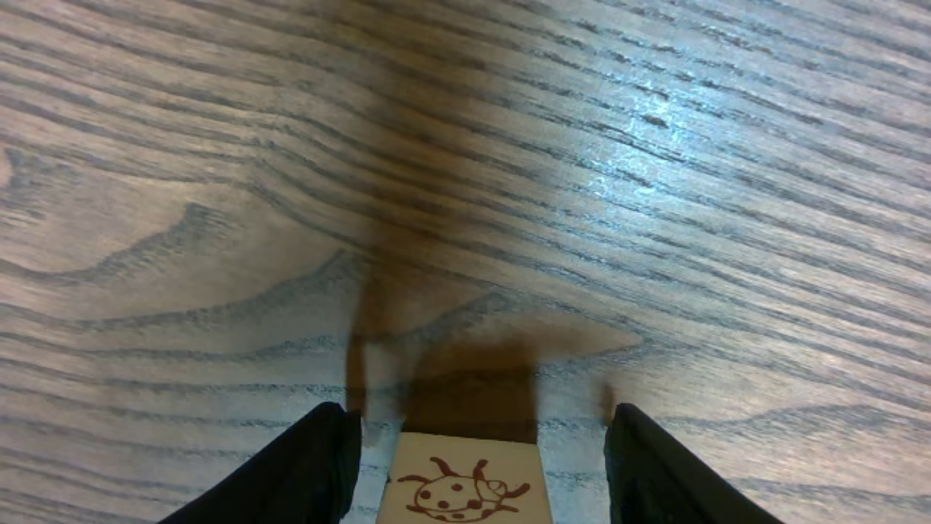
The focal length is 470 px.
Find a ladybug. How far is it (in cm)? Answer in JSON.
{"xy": [454, 497], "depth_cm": 8.5}
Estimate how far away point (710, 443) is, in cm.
10.2
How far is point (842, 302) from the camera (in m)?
0.093
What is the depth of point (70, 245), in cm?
9.6
